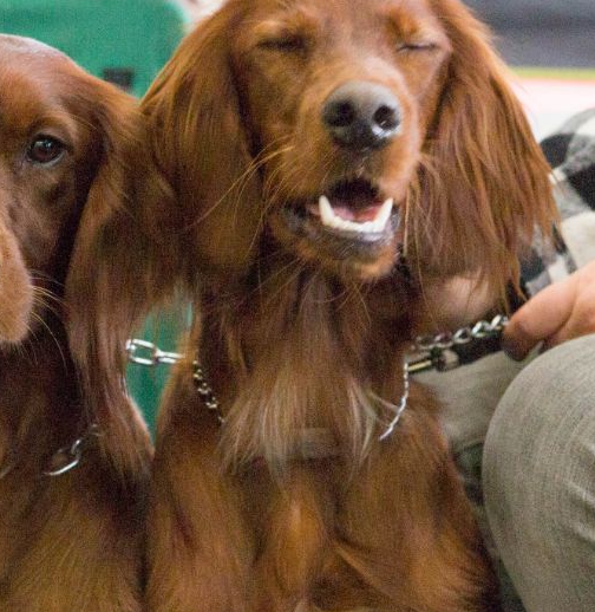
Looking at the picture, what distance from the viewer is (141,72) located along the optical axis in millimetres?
2180

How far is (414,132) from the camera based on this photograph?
1244mm

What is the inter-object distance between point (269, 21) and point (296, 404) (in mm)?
350

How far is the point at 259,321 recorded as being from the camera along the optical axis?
1.32 metres

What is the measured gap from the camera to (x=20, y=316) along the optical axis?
3.92 feet

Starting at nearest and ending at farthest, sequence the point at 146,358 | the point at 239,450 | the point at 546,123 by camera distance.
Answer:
1. the point at 239,450
2. the point at 146,358
3. the point at 546,123

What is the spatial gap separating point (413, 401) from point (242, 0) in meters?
0.42

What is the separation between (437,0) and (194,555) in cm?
58

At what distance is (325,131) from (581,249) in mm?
510

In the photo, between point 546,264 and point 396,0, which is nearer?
point 396,0

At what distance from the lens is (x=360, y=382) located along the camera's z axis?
1.31 metres

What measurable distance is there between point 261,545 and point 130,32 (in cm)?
115

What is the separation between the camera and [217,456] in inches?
50.1

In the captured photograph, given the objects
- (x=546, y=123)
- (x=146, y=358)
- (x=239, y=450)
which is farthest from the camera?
(x=546, y=123)

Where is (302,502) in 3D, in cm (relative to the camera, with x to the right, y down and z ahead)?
(0, 18, 126)

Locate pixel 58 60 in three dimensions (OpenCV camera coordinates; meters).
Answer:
(-0.23, -0.24, 1.36)

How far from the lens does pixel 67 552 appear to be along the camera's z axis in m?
1.27

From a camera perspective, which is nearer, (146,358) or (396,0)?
(396,0)

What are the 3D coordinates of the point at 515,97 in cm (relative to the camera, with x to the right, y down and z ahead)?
(21, -20, 136)

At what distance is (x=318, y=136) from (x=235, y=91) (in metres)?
0.16

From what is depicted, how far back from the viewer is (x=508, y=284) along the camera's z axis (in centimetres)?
145

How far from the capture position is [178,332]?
1.43m

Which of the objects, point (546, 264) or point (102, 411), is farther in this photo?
point (546, 264)
